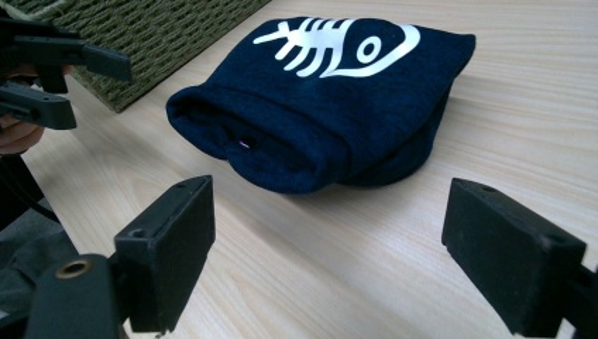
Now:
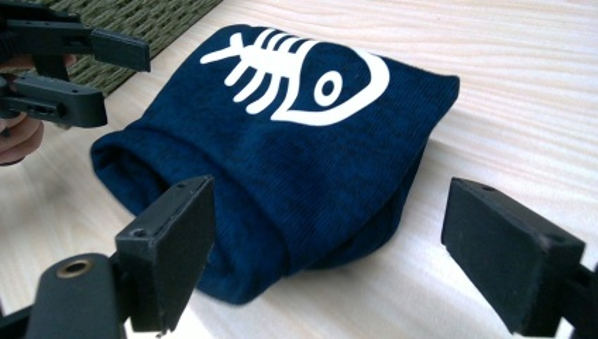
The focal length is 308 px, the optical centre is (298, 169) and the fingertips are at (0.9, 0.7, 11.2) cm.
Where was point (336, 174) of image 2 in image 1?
[381, 106]
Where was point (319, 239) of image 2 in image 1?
[373, 144]
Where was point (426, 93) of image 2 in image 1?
[451, 44]
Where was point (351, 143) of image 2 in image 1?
[392, 84]
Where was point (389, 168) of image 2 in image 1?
[426, 95]
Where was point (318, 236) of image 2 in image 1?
[372, 142]
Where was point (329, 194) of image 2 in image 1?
[377, 117]
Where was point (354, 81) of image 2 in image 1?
[392, 40]
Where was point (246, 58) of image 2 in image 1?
[292, 39]
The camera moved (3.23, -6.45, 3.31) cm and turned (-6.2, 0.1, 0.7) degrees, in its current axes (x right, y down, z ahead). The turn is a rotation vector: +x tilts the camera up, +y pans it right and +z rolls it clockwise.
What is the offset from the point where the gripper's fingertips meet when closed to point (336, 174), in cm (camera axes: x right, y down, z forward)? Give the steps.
In image 1: (381, 106)
Lens distortion: small
With the camera's turn undone = (381, 106) rotated by (6.2, -0.1, -0.7) degrees = (382, 69)
Disparity in y = 69 − 174 = -105 px
Pixels from centre = 69 − 169 = -100 px
Depth = (focal length × move down − pixels from centre × move ahead) ÷ disparity = (308 × (-6.45) − (-100) × 3.31) ÷ (-105) = (-1986.6 − (-331)) ÷ (-105) = -1655.6 ÷ (-105) = 15.8 cm
Right of the camera = (x − centre x) × depth ÷ focal length = (336 − 298) × 15.8 ÷ 308 = 1.9 cm
Down from the camera = (y − centre y) × depth ÷ focal length = (174 − 169) × 15.8 ÷ 308 = 0.3 cm
Offset = (right, down, depth) − fingertips = (1.9, 0.3, 15.8) − (0.9, 0.7, 11.2) = (1.0, -0.4, 4.6) cm
Is that point where the fingertips would close? no
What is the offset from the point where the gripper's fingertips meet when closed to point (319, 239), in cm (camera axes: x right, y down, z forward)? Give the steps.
In image 1: (373, 144)
Lens distortion: small
With the camera's turn undone = (373, 144) rotated by (6.2, -0.1, -0.7) degrees = (373, 109)
Disparity in y = 109 − 239 = -130 px
Pixels from centre = 109 − 169 = -60 px
Depth = (focal length × move down − pixels from centre × move ahead) ÷ disparity = (308 × (-6.45) − (-60) × 3.31) ÷ (-130) = (-1986.6 − (-198.6)) ÷ (-130) = -1788 ÷ (-130) = 13.8 cm
Right of the camera = (x − centre x) × depth ÷ focal length = (319 − 298) × 13.8 ÷ 308 = 0.9 cm
Down from the camera = (y − centre y) × depth ÷ focal length = (239 − 169) × 13.8 ÷ 308 = 3.1 cm
Offset = (right, down, depth) − fingertips = (0.9, 3.1, 13.8) − (0.9, 0.7, 11.2) = (0.0, 2.4, 2.6) cm
Is that point where the fingertips would close? no
